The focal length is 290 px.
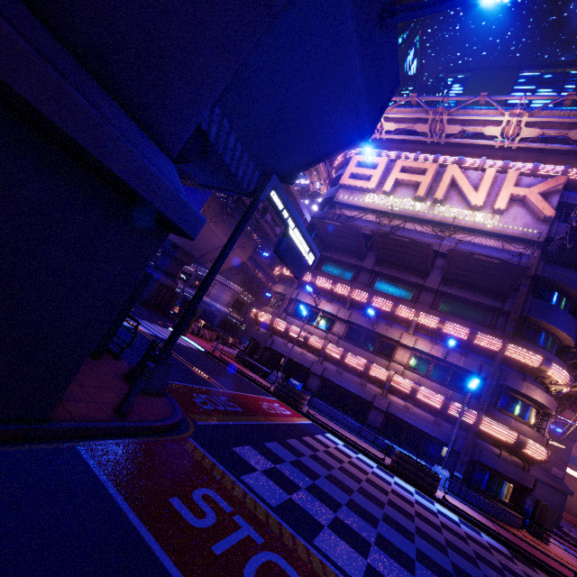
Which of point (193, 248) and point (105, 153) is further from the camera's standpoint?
point (193, 248)

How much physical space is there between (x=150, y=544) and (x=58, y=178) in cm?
451

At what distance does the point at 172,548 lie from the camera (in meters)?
3.55

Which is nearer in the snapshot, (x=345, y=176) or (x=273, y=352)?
(x=273, y=352)

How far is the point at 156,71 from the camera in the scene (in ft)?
14.3

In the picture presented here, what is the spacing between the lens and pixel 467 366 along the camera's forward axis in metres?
18.5

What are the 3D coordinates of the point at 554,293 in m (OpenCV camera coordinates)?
(17.73, 0.33, 19.27)

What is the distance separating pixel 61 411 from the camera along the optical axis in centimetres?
472

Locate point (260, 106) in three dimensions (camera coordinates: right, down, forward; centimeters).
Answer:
(-84, -540, 858)

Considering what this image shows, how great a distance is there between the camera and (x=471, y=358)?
18.6 metres

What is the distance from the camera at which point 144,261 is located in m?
4.72

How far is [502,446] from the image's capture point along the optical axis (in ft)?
55.0

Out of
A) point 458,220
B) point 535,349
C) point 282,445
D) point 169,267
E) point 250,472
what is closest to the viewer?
point 250,472

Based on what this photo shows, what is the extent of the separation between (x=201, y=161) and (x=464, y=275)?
58.5 ft

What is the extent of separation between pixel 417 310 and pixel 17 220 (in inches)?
822

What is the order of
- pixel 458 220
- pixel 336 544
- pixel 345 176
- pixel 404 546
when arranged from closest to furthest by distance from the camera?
pixel 336 544
pixel 404 546
pixel 458 220
pixel 345 176

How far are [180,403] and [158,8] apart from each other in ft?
28.5

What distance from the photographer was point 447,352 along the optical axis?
18344mm

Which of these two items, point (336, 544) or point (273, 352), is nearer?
point (336, 544)

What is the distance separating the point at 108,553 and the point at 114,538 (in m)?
0.20

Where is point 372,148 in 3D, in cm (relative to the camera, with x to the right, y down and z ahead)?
(905, -1505, 3097)

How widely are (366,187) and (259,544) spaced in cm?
2506

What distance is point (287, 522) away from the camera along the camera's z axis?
5.39 metres
